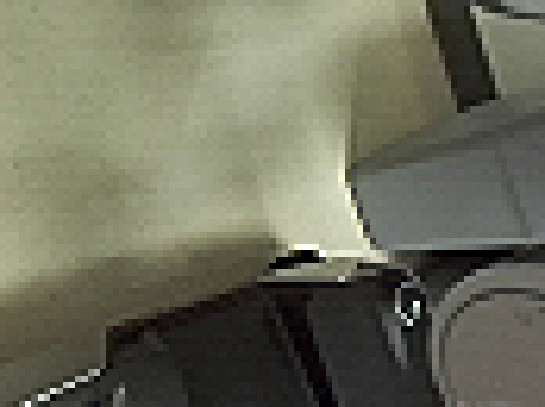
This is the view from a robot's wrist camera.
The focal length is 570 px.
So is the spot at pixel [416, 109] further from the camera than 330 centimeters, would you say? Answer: no
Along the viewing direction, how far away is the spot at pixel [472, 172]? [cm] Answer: approx. 102.5 centimeters
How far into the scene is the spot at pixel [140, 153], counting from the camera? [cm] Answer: approx. 90.2 centimeters
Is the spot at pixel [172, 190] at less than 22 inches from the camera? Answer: no
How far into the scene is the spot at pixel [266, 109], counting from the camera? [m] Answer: approx. 1.102 meters
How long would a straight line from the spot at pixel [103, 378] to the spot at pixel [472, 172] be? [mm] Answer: approx. 738 millimeters
